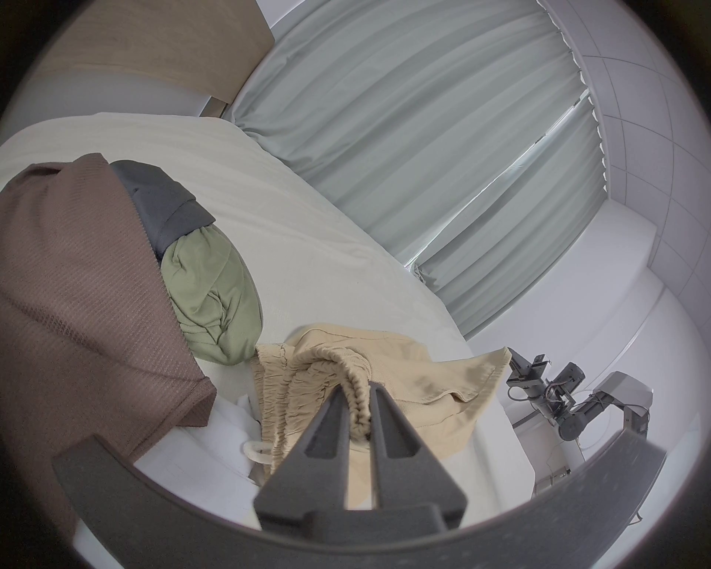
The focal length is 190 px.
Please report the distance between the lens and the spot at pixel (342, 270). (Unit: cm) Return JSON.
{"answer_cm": 46.3}
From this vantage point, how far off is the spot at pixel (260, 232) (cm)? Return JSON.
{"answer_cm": 30.7}
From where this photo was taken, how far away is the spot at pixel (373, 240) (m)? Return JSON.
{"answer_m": 1.132}
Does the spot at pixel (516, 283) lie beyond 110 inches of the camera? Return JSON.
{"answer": false}
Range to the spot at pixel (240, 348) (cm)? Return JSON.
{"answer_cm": 14.3}
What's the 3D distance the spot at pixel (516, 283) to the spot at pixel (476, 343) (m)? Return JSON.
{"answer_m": 0.769}
